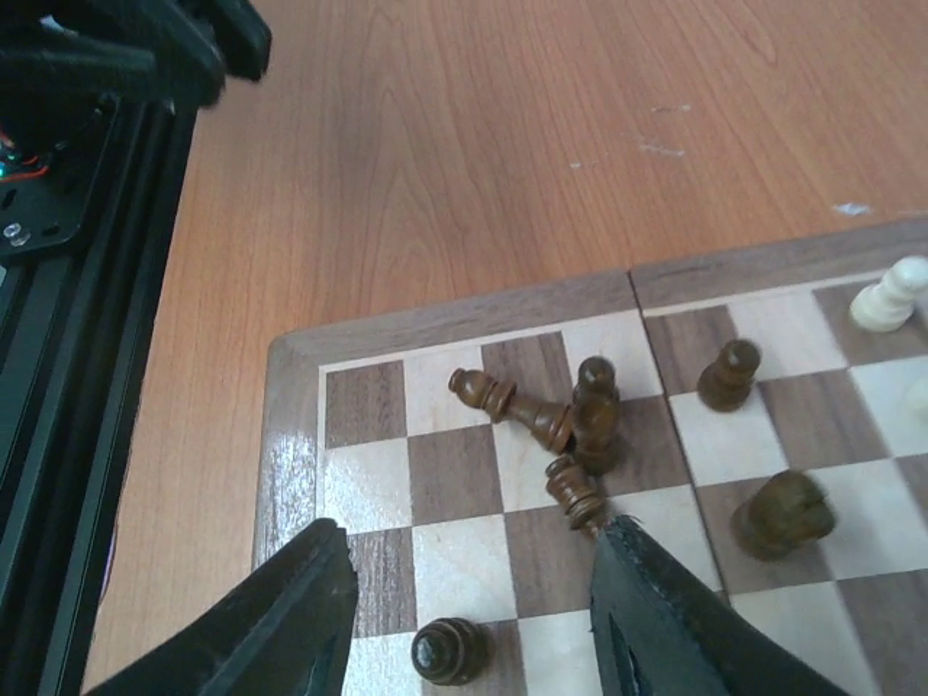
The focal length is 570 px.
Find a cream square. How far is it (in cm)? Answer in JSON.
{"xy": [363, 492], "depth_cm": 19.1}
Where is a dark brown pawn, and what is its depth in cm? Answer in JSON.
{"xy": [450, 651], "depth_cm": 14.4}
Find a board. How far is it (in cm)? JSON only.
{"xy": [445, 511], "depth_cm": 18.3}
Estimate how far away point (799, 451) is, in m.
0.172
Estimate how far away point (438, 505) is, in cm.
18.4
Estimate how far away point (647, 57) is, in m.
0.308
